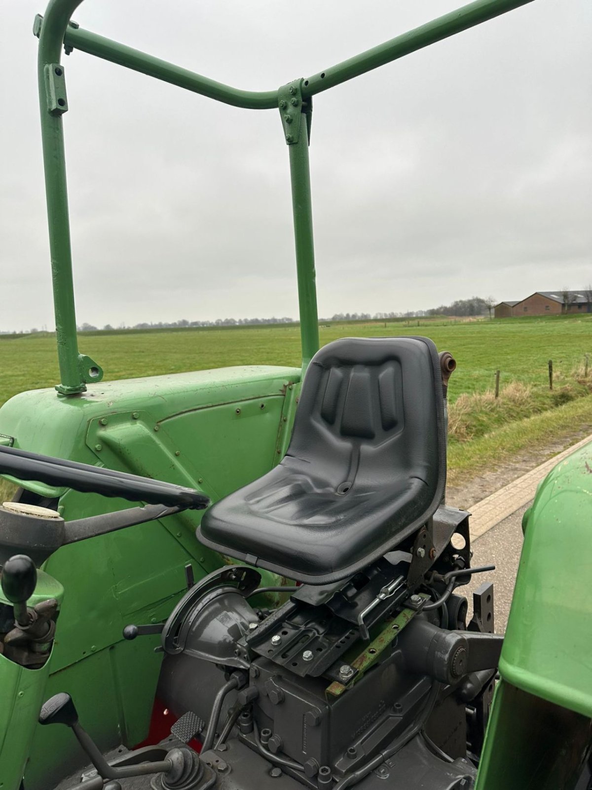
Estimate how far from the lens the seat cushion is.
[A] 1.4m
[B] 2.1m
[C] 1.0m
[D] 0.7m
B
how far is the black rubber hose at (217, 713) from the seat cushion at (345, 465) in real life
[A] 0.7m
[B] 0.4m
A
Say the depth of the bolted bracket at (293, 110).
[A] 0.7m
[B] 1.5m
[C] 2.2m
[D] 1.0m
C
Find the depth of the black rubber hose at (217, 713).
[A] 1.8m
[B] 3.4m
A
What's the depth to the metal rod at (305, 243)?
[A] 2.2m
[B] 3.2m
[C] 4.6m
A
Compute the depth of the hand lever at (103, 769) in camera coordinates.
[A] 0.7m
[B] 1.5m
B
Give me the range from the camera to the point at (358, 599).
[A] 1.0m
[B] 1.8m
B
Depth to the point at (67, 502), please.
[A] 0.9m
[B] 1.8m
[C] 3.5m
B
